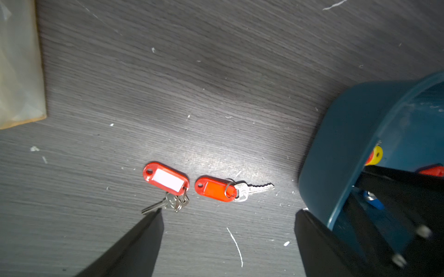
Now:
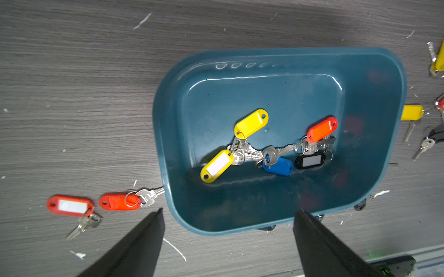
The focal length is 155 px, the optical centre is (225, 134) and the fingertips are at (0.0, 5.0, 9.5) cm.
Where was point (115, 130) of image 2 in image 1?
[249, 112]
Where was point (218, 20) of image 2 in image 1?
[399, 32]
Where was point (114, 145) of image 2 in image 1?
[239, 128]
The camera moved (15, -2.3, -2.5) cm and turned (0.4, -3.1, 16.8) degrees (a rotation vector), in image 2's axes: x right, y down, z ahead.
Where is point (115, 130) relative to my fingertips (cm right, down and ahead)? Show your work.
In image 1: (249, 112)
Lens distortion: small
Without the rotation = (249, 112) rotated by (-0.4, 3.1, -16.8) degrees = (250, 106)
Disparity in x = 250 - 115 = 135 px
Pixels from centre = 250 - 225 = 25 px
Depth = (focal length * move right - pixels from centre * move ahead) / disparity = (155 * 15 - 25 * (-2.5)) / 135 = (2325 - (-62.5)) / 135 = 2387.5 / 135 = 17.7 cm
Right of the camera = (x - centre x) * depth / focal length = (115 - 225) * 17.7 / 155 = -12.6 cm
Down from the camera = (y - centre y) * depth / focal length = (130 - 134) * 17.7 / 155 = -0.5 cm
From the fingertips = (right, down, depth) - fingertips = (-12.6, -0.5, 17.7) - (0.0, 5.0, 9.5) = (-12.6, -5.5, 8.2) cm
Between the fingers? no
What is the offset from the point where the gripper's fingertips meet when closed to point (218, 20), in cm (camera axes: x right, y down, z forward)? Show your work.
In image 1: (399, 32)
Lens distortion: small
Without the rotation = (399, 32) rotated by (-0.4, 3.1, -16.8) degrees = (378, -22)
Disparity in x = 378 - 218 = 160 px
Pixels from centre = 378 - 225 = 153 px
Depth = (focal length * move right - pixels from centre * move ahead) / disparity = (155 * 15 - 153 * (-2.5)) / 160 = (2325 - (-382.5)) / 160 = 2707.5 / 160 = 16.9 cm
Right of the camera: about -0.8 cm
Down from the camera: about -11.6 cm
From the fingertips = (right, down, depth) - fingertips = (-0.8, -11.6, 16.9) - (0.0, 5.0, 9.5) = (-0.8, -16.6, 7.4) cm
Between the fingers? no
